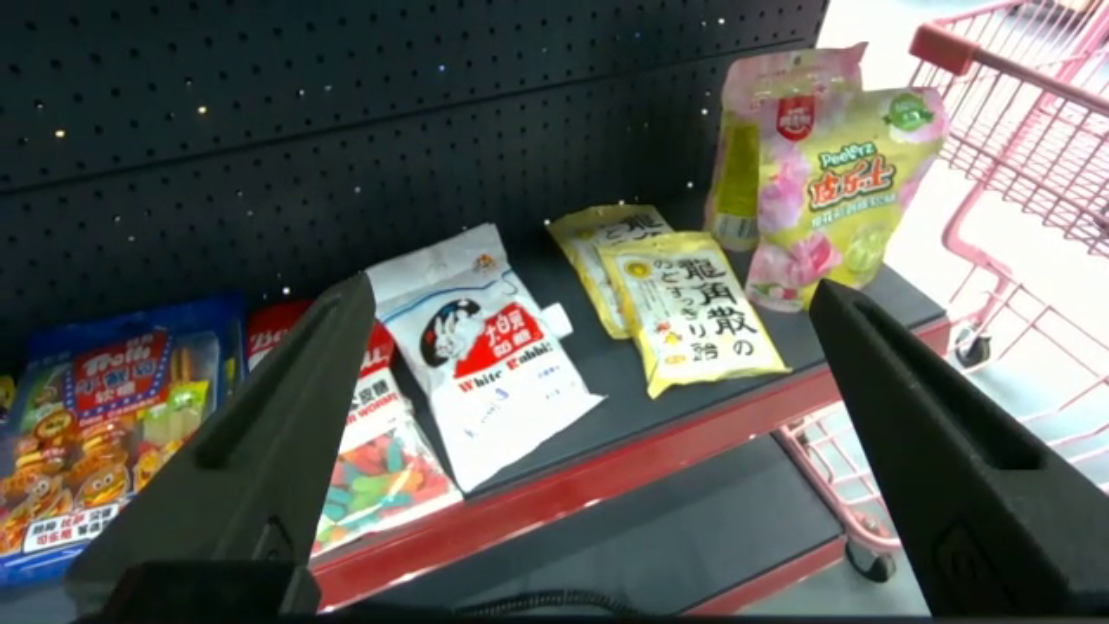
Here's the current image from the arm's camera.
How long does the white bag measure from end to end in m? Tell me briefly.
In the real world, the longest dimension of the white bag is about 0.211 m.
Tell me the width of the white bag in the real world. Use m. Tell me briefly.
The width of the white bag is 0.124 m.
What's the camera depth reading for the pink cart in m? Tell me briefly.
The z-distance from the camera to the pink cart is 0.497 m.
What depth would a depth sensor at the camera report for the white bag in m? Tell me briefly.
The distance between the lens and the white bag is 0.482 m.
